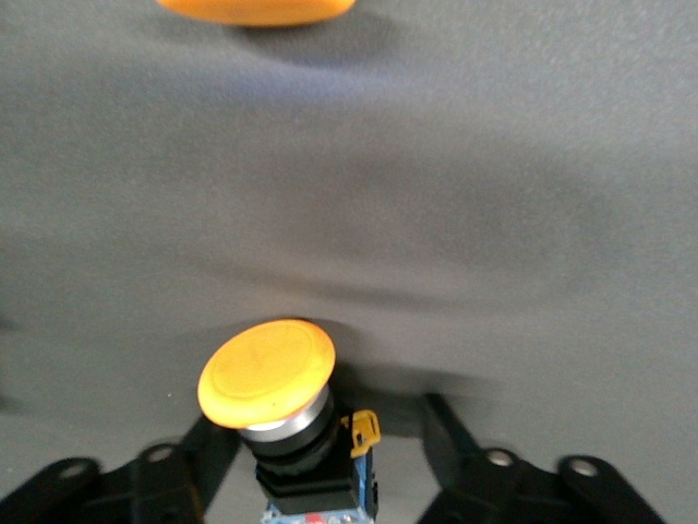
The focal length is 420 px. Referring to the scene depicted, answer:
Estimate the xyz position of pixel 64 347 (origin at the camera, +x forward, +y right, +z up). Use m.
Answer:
(0.148, -0.102, -0.030)

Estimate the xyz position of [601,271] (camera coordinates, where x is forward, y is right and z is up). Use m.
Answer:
(0.125, 0.075, -0.002)

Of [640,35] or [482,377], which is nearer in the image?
[640,35]

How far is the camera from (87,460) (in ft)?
0.363

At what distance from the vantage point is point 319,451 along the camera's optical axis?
0.410ft

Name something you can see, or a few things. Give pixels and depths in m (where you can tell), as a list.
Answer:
- yellow-capped button (285, 420): 0.115 m
- yellow tray (257, 10)

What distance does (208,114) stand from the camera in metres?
0.111

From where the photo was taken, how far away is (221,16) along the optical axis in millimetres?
81

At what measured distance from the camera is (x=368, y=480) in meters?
0.145

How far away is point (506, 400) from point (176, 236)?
0.406 feet

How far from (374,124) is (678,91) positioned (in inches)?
2.97

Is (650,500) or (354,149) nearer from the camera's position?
(354,149)

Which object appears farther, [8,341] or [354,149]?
[8,341]

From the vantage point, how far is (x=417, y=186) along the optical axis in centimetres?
11.7

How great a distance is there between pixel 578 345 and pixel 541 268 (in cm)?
3.3

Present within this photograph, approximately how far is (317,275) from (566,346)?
0.085m

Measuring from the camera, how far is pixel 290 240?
12.6cm

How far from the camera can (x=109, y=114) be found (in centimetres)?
11.2
